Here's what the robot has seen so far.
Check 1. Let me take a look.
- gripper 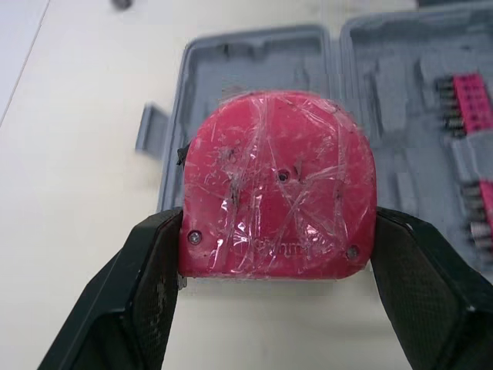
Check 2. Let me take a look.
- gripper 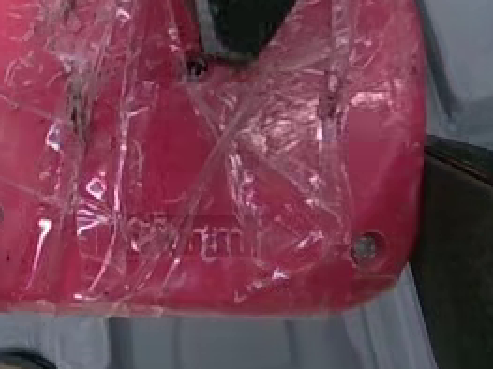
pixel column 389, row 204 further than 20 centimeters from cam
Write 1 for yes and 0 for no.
0

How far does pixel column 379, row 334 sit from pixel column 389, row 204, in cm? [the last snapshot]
9.3 centimeters

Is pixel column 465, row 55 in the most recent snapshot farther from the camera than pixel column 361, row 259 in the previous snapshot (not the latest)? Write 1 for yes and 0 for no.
1

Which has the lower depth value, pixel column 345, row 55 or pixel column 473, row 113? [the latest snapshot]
pixel column 345, row 55

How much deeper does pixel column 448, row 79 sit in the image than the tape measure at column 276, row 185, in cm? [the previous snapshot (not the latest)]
11.4 centimeters

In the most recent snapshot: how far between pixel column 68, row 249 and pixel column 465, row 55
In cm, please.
13.4 centimeters

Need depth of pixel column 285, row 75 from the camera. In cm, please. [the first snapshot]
23.8 centimeters

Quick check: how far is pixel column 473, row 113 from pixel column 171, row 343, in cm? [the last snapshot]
9.2 centimeters

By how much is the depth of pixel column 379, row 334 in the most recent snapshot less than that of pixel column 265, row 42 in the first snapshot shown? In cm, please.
6.9 centimeters

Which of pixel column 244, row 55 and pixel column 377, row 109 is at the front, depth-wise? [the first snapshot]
pixel column 377, row 109

